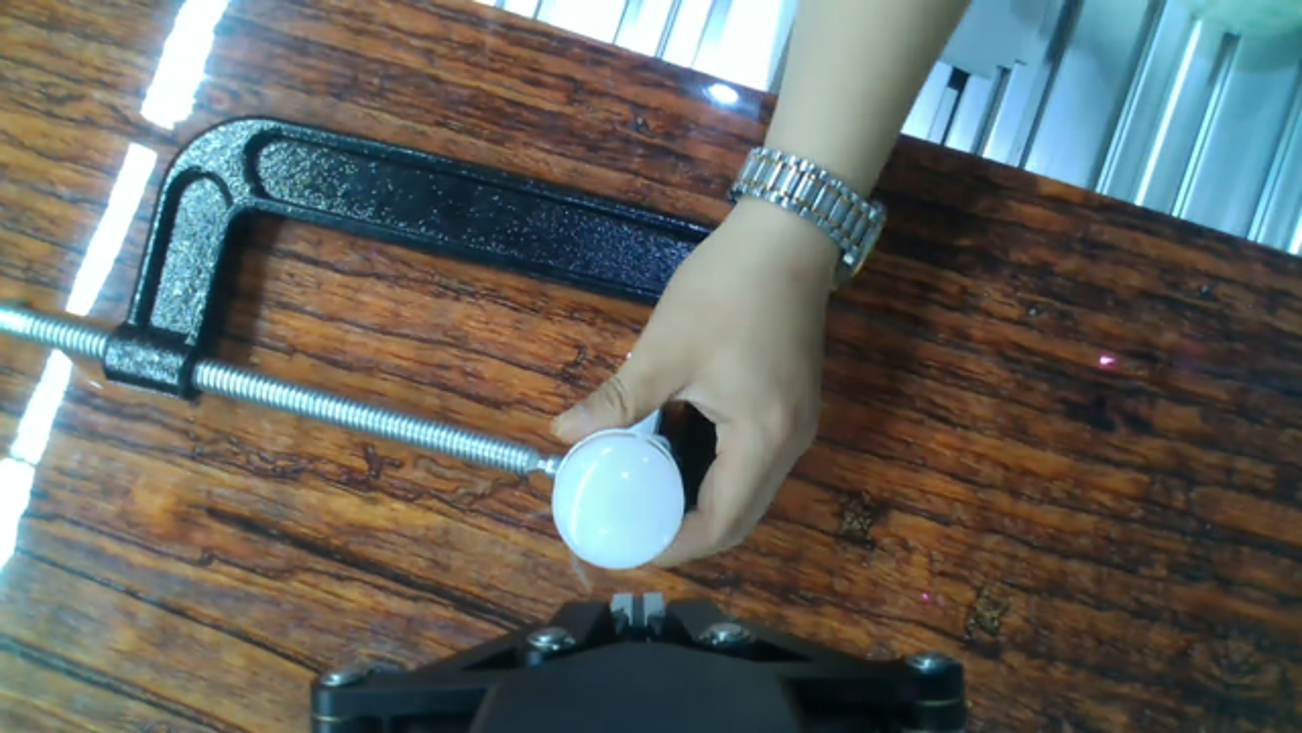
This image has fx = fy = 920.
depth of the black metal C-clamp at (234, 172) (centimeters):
42
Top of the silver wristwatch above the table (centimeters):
12
